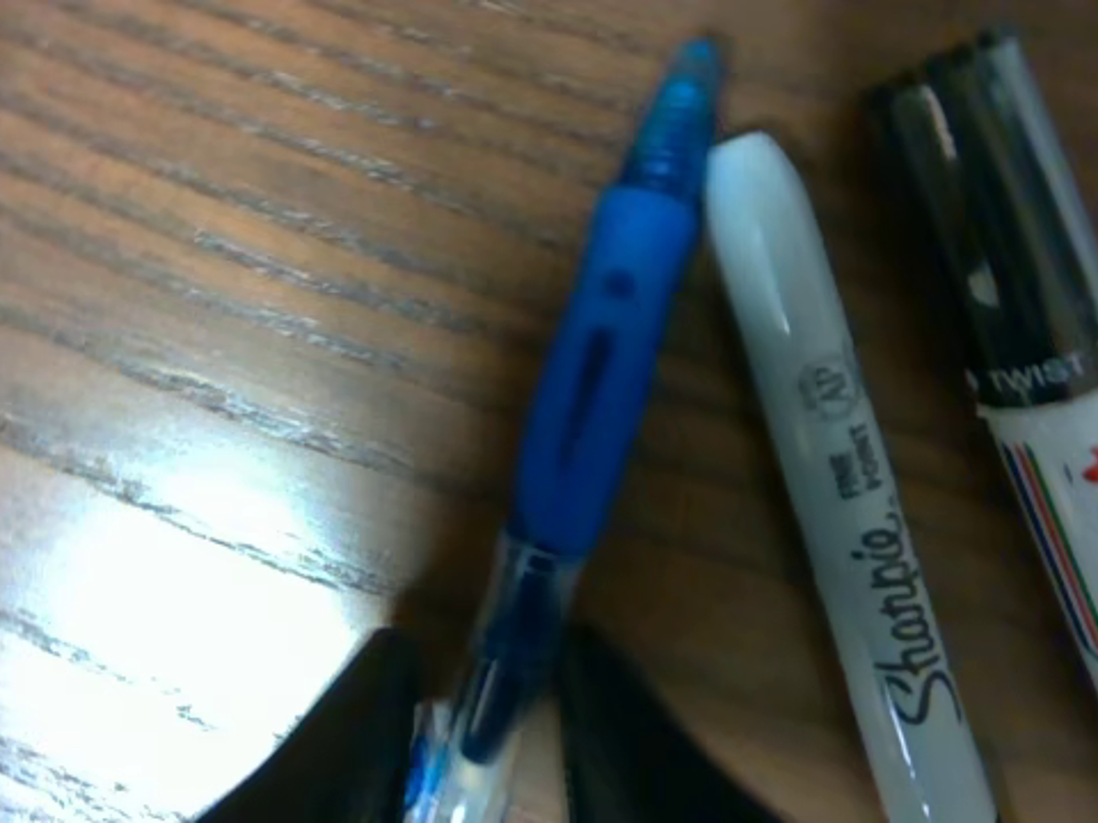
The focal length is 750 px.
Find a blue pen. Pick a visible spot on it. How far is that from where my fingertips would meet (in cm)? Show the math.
Where the fingertips would meet: pixel (478, 680), depth: about 9.5 cm
Blue pen: pixel (586, 412), depth: about 8.6 cm
Forward = object depth - fingertip depth = 8.6 - 9.5 = -0.9 cm
Right of the fingertips: about 1.2 cm
Down from the fingertips: about -3.4 cm
Straight-line distance = sqrt(forward^2 + right^2 + down^2) = sqrt((-0.9)^2 + 1.2^2 + (-3.4)^2) = 3.7 cm
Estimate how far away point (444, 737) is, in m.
0.099
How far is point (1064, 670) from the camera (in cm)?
9.7
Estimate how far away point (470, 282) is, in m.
0.090
